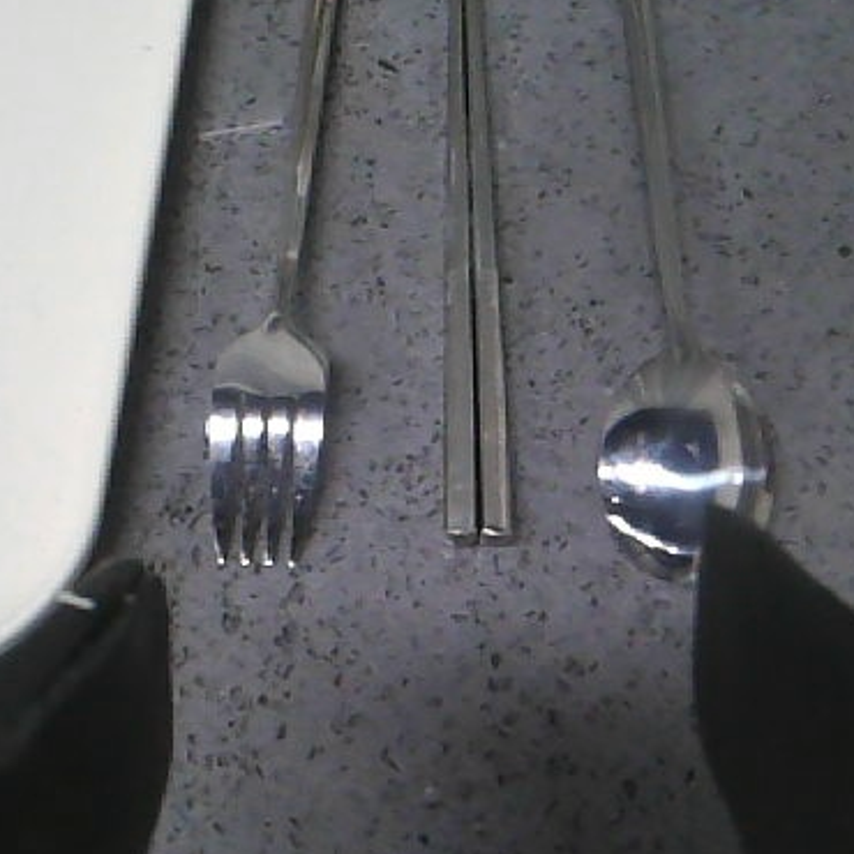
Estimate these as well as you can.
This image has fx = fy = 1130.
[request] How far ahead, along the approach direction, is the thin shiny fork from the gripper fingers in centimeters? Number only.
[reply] 12.0
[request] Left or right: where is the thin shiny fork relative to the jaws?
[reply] left
